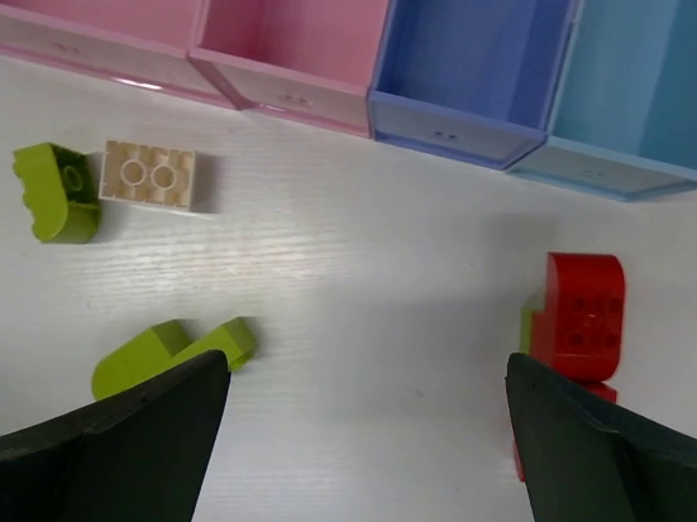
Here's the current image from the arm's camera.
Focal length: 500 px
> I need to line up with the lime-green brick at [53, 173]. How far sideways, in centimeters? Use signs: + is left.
+16.1
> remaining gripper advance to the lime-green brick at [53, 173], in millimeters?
124
